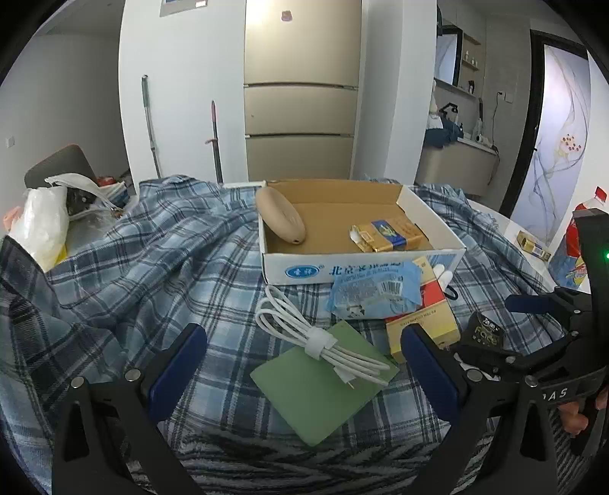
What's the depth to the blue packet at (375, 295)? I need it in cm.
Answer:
17.9 centimetres
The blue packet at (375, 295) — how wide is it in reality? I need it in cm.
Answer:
4.4 centimetres
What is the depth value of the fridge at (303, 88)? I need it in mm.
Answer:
838 millimetres
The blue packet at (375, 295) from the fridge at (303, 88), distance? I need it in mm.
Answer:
1019 millimetres
